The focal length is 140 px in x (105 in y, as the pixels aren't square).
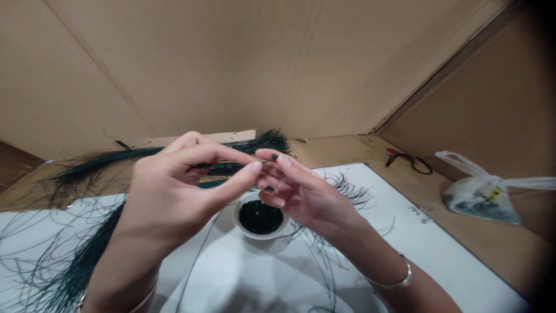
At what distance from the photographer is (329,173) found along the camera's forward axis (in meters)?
0.46

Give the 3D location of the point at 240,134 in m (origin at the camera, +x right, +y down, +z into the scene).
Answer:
(-0.146, -0.112, 0.526)

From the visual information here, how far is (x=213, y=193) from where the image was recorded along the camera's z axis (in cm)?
8.8

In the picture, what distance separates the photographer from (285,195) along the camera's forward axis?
0.579 feet

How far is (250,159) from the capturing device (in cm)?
11.8

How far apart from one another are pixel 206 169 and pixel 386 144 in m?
0.70

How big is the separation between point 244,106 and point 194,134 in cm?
29.2

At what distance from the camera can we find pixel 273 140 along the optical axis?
18.51 inches

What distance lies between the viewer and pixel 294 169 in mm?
137

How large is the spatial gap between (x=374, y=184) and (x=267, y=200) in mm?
419

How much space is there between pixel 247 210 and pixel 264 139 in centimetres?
27.1

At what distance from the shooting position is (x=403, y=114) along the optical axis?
57.1cm

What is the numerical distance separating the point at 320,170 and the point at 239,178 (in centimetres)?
40.1

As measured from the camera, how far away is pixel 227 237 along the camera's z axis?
0.28 m

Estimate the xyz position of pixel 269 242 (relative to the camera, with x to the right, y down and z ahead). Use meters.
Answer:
(-0.018, 0.232, 0.291)

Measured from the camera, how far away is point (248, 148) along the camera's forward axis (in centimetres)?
44.6

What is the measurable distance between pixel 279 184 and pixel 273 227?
0.603 ft

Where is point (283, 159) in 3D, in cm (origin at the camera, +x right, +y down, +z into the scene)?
(0.4, 0.4, 13.3)
